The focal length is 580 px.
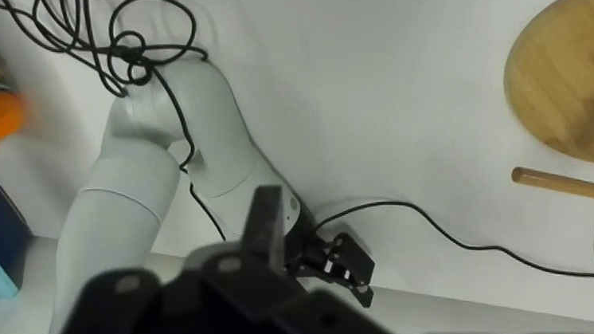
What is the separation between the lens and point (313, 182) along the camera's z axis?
0.609m

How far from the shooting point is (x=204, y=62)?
0.526m

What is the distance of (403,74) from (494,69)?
0.073 m

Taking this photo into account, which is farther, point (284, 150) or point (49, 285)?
point (49, 285)

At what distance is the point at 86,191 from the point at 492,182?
1.143ft

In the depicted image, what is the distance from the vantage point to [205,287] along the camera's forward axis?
0.114 meters

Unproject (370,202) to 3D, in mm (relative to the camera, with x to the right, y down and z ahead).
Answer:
(76, 37, 605)

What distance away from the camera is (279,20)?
0.477m

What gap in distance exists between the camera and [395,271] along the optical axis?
674 mm

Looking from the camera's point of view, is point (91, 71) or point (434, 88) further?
point (91, 71)

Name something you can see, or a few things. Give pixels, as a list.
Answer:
- cables (130,56)

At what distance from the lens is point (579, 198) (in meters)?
0.515

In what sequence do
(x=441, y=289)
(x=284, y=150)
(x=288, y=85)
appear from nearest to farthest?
(x=288, y=85)
(x=284, y=150)
(x=441, y=289)

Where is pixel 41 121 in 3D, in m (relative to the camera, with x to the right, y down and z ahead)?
(-0.292, -0.053, 0.684)

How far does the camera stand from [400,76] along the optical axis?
0.481 metres

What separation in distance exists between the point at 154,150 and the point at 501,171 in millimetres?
303

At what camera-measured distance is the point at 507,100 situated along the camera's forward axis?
46.3 centimetres

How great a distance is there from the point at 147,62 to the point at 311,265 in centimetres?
26.7
